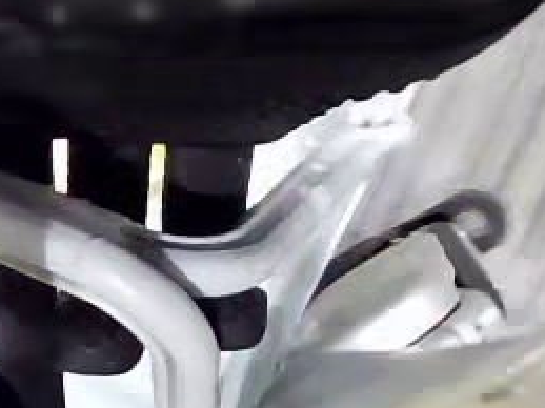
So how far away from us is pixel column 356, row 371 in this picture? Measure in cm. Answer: 20.0
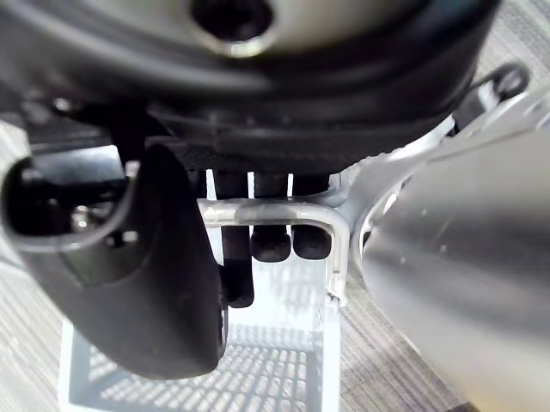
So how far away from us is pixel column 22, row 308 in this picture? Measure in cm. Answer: 68.9
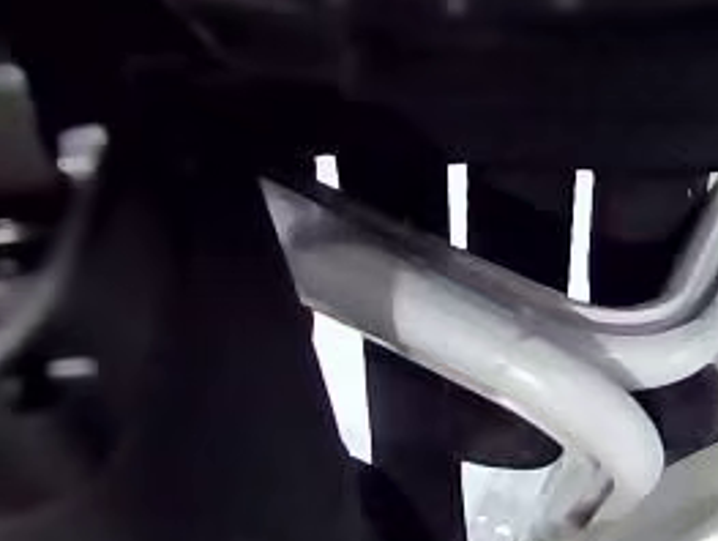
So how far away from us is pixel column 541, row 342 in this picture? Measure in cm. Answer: 8.0
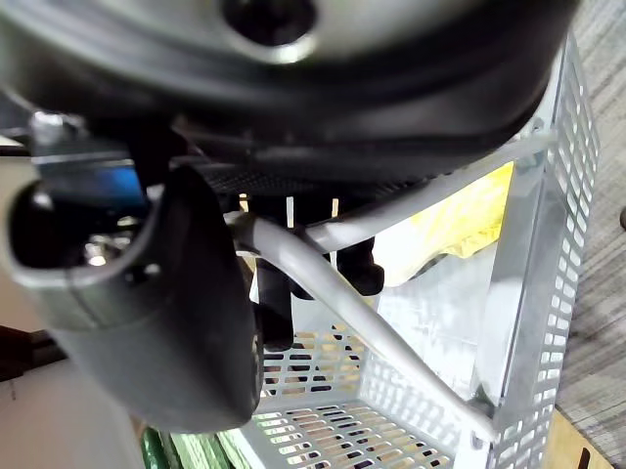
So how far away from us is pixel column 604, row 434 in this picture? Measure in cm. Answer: 51.0
